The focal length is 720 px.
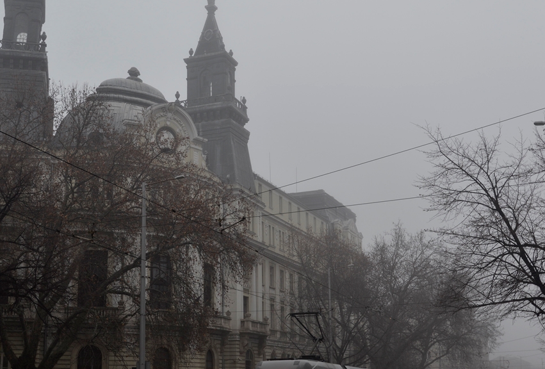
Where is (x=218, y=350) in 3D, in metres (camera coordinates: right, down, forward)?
(-3.99, 12.14, 52.34)

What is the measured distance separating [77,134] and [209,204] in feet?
22.9

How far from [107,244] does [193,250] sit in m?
4.84

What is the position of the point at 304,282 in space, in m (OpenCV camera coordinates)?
(2.58, 7.87, 57.81)

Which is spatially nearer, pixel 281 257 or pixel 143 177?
pixel 143 177

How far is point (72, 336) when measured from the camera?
3096cm

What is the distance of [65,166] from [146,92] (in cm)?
2143

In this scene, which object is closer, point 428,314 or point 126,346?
point 126,346

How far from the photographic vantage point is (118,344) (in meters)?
31.1

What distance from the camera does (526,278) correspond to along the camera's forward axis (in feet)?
59.1

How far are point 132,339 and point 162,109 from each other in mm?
15672

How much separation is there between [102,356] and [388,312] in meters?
19.6

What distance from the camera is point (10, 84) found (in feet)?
164

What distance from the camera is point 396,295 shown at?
50907 millimetres

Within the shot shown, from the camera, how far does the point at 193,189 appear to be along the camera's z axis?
3555 cm

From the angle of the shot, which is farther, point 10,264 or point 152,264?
point 152,264

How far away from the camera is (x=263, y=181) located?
6606cm

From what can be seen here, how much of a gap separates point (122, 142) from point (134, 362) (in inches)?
696

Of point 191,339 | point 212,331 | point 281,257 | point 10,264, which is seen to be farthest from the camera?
point 281,257

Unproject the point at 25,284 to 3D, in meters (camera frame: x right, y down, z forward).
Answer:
(-8.34, 3.36, 24.06)

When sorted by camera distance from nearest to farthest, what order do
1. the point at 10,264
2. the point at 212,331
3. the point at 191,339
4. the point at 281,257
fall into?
the point at 10,264
the point at 191,339
the point at 212,331
the point at 281,257

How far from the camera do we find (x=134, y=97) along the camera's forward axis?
51.1 meters

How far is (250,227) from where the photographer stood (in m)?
60.1
